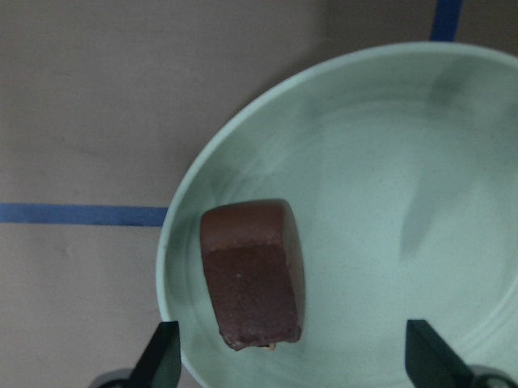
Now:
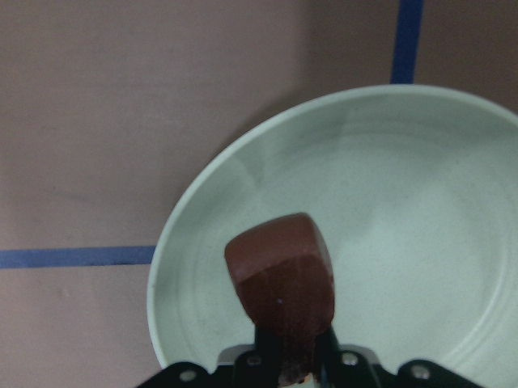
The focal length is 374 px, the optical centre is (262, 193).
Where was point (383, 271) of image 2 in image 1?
[402, 248]
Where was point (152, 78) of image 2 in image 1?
[174, 24]
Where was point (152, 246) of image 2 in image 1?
[164, 208]
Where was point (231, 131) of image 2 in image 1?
[255, 88]
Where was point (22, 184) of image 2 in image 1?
[28, 133]
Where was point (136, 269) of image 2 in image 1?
[144, 231]
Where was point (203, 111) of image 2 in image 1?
[227, 63]
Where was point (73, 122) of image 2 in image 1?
[86, 67]
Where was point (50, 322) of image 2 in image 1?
[52, 283]
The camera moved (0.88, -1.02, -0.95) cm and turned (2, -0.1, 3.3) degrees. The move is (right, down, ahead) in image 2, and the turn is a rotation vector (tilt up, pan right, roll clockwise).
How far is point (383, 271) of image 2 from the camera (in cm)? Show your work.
In image 1: (402, 248)
Lens distortion: small
Without the rotation = (402, 248) rotated by (-2, 0.1, -3.3) degrees = (407, 253)
Disparity in x = 407 - 383 = 24 px
Pixels from centre = 407 - 262 = 145 px
Depth = (focal length * move right - pixels from centre * move ahead) / disparity = (374 * 0.88 - 145 * (-0.95)) / 24 = (329.12 - (-137.75)) / 24 = 466.87 / 24 = 19.5 cm
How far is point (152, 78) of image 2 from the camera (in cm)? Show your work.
In image 1: (174, 24)
Lens distortion: small
Without the rotation = (174, 24) rotated by (-2, 0.1, -3.3) degrees = (167, 45)
Disparity in y = 45 - 78 = -33 px
Pixels from centre = 45 - 193 = -148 px
Depth = (focal length * move down - pixels from centre * move ahead) / disparity = (374 * (-1.02) - (-148) * (-0.95)) / (-33) = (-381.48 - 140.6) / (-33) = -522.08 / (-33) = 15.8 cm
